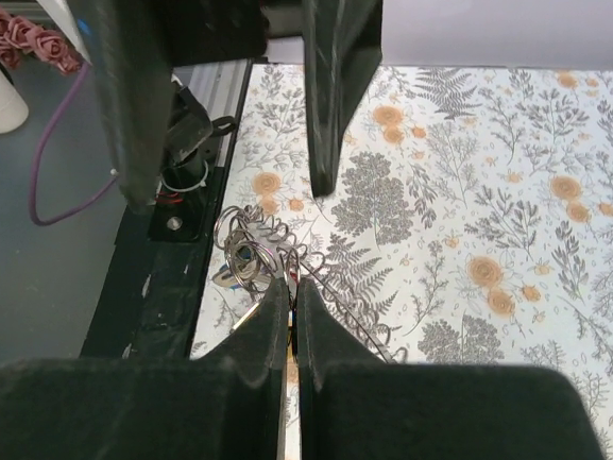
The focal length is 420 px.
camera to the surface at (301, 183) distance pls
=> 58.1 centimetres.
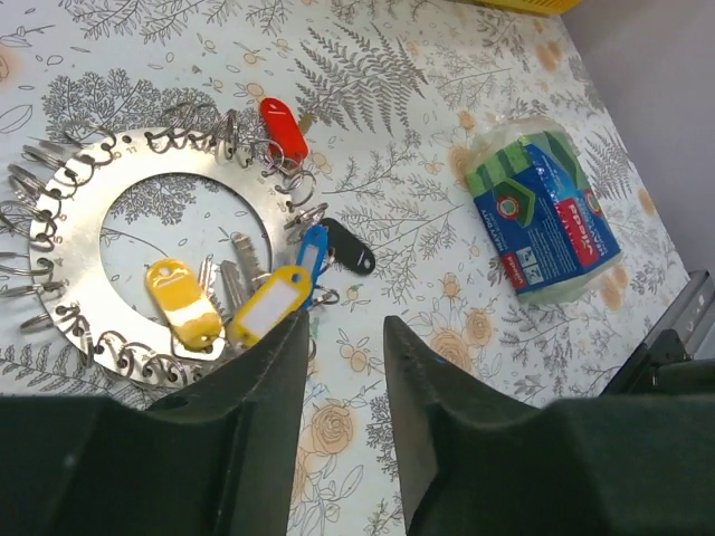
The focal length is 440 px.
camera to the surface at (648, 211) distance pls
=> 59.0 centimetres.
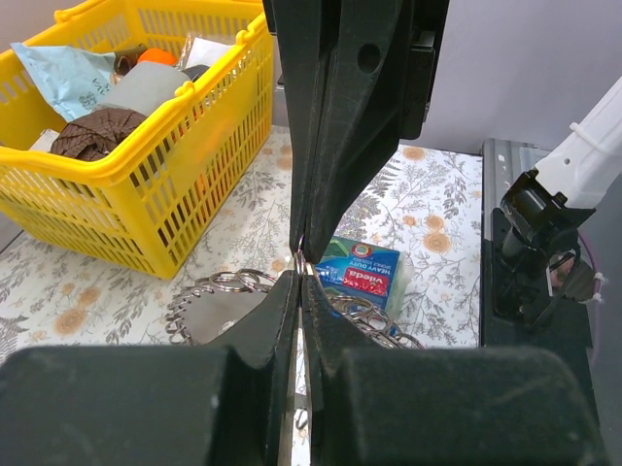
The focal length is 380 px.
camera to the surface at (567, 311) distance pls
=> 49.1 centimetres.
